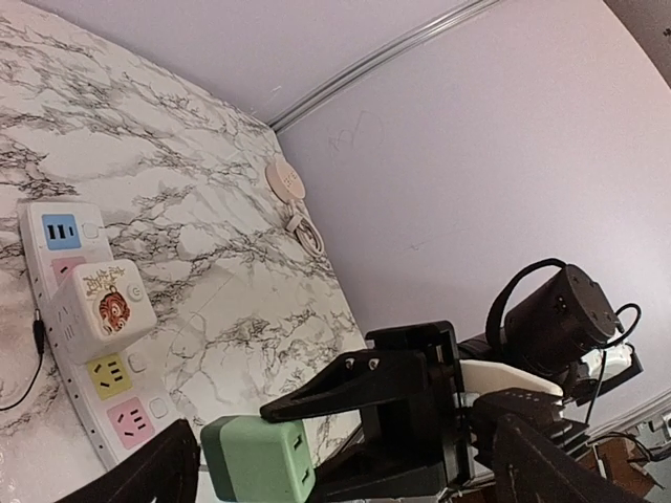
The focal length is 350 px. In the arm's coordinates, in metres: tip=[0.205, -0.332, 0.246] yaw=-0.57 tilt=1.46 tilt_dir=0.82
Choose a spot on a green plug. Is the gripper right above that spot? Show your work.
Green plug: at (259, 461)
Going straight down, the gripper lands at: (71, 477)
Gap right in the picture ≈ 0.022 m
Gap up in the picture ≈ 0.012 m
Picture right, in the arm's axes = (cos(yaw), sin(yaw)) = (cos(-0.57), sin(-0.57)) = (0.842, -0.540)
Picture up, in the arm's axes = (-sin(yaw), cos(yaw)) = (0.540, 0.842)
Move = gap right × picture right + gap up × picture up = 0.022 × (0.842, -0.540) + 0.012 × (0.540, 0.842) = (0.025, -0.002) m
New position = tip + move = (0.205, -0.332) + (0.025, -0.002) = (0.230, -0.334) m
Length of the move = √(0.025² + (-0.002)²) = 0.025 m
Lined up (within 0.02 m)? 0.025 ≥ 0.02, so no
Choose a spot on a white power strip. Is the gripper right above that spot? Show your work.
White power strip: at (122, 402)
Going straight down, the gripper lands at: (71, 477)
Gap right in the picture ≈ 0.008 m
Gap up in the picture ≈ 0.068 m
Picture right, in the arm's axes = (cos(yaw), sin(yaw)) = (cos(-0.57), sin(-0.57)) = (0.842, -0.540)
Picture up, in the arm's axes = (-sin(yaw), cos(yaw)) = (0.540, 0.842)
Move = gap right × picture right + gap up × picture up = 0.008 × (0.842, -0.540) + 0.068 × (0.540, 0.842) = (0.043, 0.053) m
New position = tip + move = (0.205, -0.332) + (0.043, 0.053) = (0.248, -0.279) m
Length of the move = √(0.043² + 0.053²) = 0.068 m
Lined up (within 0.02 m)? 0.068 ≥ 0.02, so no
